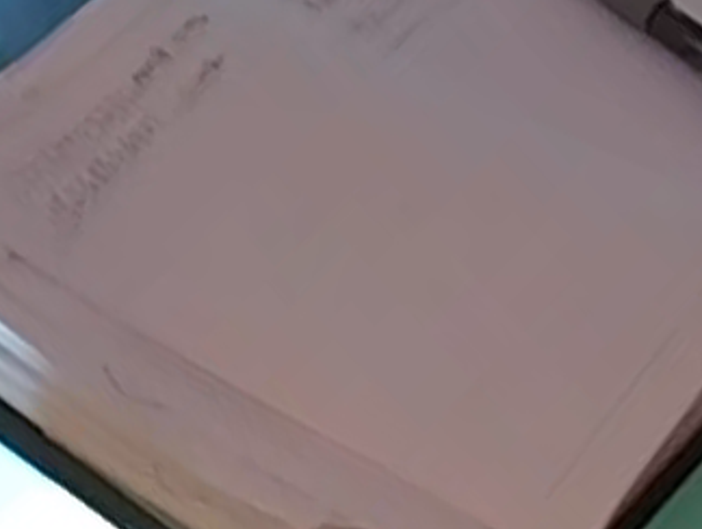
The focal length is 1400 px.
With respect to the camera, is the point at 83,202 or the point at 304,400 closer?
the point at 304,400

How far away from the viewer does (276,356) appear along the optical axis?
0.26 m

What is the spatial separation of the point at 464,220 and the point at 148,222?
0.06m

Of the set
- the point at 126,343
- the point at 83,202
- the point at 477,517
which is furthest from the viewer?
the point at 83,202

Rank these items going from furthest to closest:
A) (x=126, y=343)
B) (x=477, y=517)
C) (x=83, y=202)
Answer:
(x=83, y=202)
(x=126, y=343)
(x=477, y=517)

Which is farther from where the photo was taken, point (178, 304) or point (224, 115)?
point (224, 115)

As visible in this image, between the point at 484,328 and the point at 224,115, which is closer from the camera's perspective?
the point at 484,328

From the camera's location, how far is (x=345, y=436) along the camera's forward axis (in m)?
0.24

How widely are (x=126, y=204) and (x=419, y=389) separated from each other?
0.07m

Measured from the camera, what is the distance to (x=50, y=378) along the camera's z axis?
0.25 meters

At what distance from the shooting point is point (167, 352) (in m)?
0.26

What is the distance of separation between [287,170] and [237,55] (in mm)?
36

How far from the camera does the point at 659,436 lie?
0.23 meters

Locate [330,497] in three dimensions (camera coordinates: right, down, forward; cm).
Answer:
(-0.3, 3.8, 22.9)

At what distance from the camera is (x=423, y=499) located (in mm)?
229

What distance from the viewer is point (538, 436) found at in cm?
23.8

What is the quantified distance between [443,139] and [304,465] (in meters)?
0.09

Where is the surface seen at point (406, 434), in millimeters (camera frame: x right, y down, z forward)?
(10, 29, 240)

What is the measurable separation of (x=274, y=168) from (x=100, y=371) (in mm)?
62

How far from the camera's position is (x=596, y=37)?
0.35 metres

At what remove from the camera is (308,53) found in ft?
1.04

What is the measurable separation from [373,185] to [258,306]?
3.9 cm

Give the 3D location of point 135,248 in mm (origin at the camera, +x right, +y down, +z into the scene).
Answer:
(-42, -3, 276)
